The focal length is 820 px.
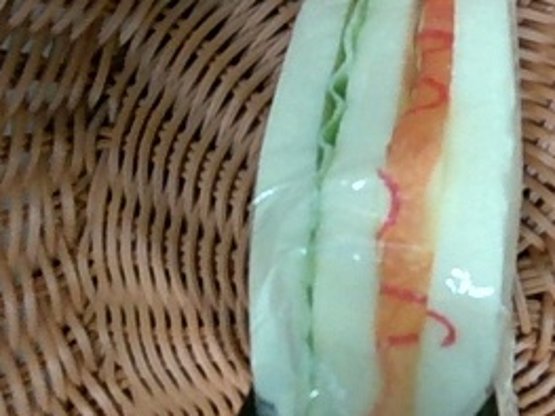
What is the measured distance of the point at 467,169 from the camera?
148 millimetres

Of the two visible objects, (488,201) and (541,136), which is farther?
(541,136)

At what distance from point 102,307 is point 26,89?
68 millimetres

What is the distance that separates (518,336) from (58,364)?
129 mm

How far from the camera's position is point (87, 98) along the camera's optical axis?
0.231 meters

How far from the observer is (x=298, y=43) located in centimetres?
17.1

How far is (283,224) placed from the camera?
0.500ft

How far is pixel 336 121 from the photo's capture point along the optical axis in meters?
0.157

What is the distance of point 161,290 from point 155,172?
0.034m

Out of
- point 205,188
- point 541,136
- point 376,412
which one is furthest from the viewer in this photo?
point 205,188

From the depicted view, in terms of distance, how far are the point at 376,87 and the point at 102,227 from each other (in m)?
0.112

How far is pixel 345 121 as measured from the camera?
156 millimetres

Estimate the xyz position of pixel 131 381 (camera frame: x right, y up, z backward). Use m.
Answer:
(-0.040, -0.049, -0.255)

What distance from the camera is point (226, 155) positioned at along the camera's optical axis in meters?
0.229

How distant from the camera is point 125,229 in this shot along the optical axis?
241 millimetres

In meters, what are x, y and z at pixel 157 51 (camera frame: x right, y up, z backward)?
(-0.031, 0.042, -0.227)

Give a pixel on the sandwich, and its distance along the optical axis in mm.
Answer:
(387, 307), 142 mm

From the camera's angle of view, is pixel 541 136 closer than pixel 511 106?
No
